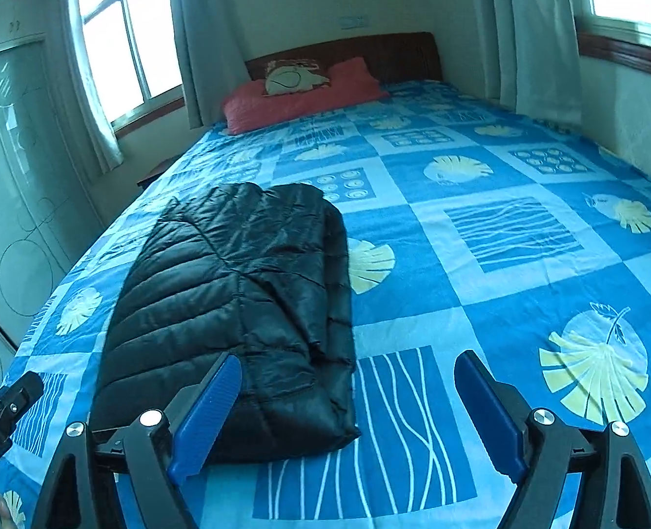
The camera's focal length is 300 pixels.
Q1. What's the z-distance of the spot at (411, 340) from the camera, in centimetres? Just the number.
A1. 26

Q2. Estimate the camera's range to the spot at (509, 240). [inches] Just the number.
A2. 13

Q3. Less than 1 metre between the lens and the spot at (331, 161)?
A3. Yes

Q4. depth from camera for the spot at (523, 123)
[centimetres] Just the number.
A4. 70

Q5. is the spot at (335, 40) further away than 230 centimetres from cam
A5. No

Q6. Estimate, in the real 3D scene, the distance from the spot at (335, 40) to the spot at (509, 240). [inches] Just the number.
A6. 69

